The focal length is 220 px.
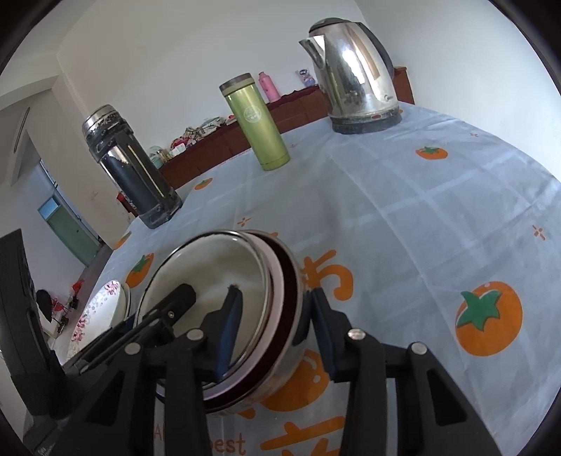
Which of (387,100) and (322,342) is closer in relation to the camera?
(322,342)

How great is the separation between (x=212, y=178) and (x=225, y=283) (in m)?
0.43

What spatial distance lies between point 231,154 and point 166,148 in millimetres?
961

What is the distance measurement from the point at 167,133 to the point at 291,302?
274.2 cm

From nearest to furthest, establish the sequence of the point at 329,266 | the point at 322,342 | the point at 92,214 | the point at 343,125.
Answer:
1. the point at 322,342
2. the point at 329,266
3. the point at 343,125
4. the point at 92,214

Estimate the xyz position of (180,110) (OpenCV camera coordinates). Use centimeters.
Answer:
(-107.0, -148.0, 196.5)

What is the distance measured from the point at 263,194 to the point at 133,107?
274.5cm

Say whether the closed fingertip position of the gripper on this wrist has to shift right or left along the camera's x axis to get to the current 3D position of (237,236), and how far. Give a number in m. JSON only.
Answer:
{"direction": "left", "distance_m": 0.025}

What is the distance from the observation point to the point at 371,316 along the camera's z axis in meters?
0.13

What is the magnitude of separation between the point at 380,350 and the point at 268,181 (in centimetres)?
32.3

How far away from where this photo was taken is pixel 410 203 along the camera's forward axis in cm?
18.1

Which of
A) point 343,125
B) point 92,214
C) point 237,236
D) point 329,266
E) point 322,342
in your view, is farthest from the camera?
point 92,214

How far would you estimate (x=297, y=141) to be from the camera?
449mm

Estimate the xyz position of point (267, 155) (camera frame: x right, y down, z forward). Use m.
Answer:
(-0.012, -0.154, 0.368)

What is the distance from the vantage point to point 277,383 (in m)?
0.09

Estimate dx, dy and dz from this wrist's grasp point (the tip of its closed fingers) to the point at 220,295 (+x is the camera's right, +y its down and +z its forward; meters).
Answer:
(-0.042, 0.006, 0.029)

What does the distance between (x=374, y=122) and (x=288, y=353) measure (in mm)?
400

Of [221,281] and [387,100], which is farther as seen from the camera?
[387,100]

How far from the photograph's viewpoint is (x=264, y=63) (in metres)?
1.68

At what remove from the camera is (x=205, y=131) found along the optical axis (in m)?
1.98

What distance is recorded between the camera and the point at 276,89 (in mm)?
1882

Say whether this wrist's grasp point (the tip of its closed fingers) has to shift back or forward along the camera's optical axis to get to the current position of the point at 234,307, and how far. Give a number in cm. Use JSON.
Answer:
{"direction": "back", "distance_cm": 3.1}

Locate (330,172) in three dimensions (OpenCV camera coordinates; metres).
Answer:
(0.079, -0.095, 0.286)

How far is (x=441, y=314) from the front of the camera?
10.3cm

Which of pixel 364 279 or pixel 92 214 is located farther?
pixel 92 214

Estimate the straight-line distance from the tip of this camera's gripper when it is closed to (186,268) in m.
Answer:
0.08

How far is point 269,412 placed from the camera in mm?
108
